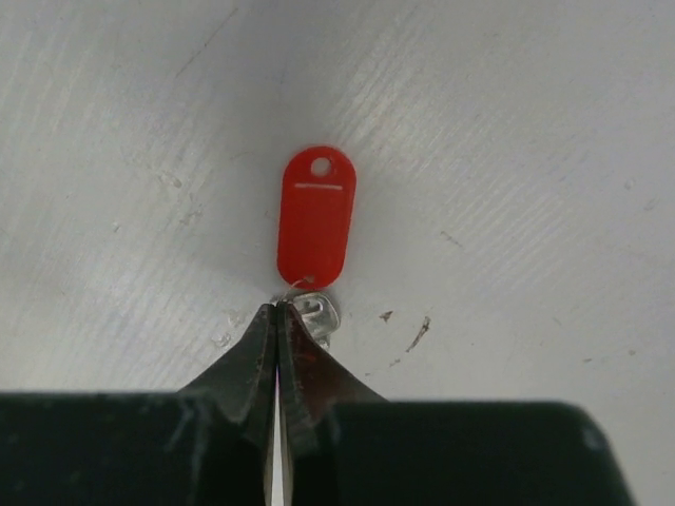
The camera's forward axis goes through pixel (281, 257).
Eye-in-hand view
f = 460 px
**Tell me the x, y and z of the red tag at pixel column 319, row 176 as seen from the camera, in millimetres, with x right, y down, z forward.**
[11, -24, 135]

